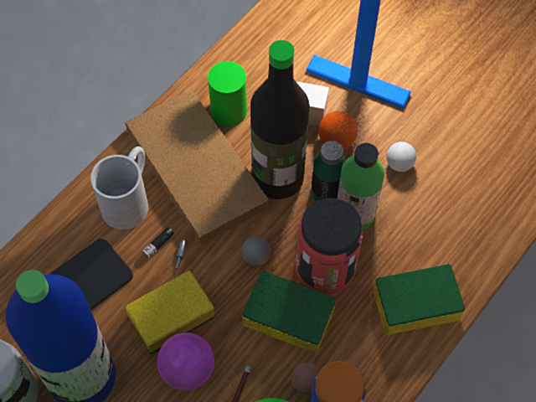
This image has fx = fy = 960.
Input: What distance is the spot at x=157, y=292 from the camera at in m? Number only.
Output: 1.26
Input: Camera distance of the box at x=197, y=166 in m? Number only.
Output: 1.36
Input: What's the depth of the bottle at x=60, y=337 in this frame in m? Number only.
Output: 1.01
